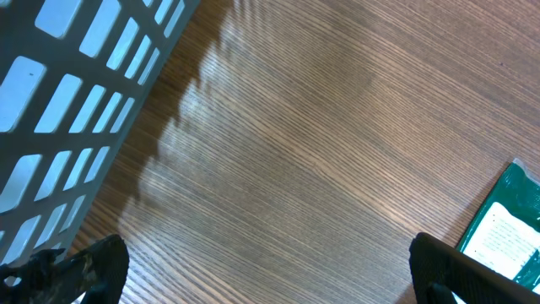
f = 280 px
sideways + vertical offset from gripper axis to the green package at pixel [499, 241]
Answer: Right by 20.0 cm, then down by 10.1 cm
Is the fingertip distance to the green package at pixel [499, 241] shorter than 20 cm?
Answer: Nope
